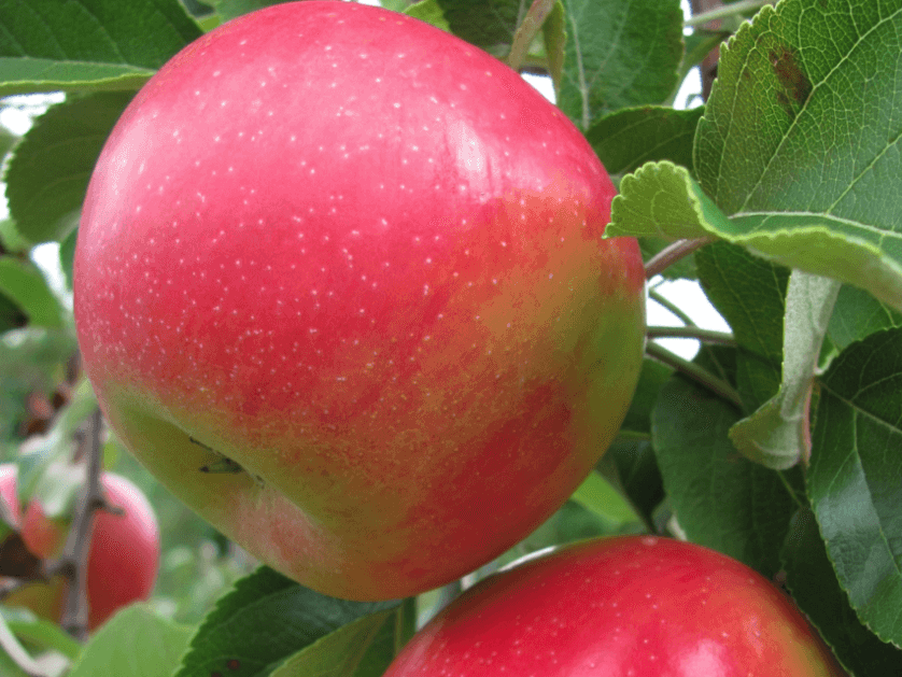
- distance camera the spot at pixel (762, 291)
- Somewhere near 26 cm.
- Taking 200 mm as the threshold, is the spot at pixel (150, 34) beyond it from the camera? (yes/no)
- Yes
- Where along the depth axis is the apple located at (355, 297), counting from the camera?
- About 21 cm.
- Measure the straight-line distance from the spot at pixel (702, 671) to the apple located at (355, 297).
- Roughly 7 cm in a straight line.
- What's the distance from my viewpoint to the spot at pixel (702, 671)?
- Somewhere near 23 cm.
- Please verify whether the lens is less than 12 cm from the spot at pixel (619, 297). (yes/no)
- No
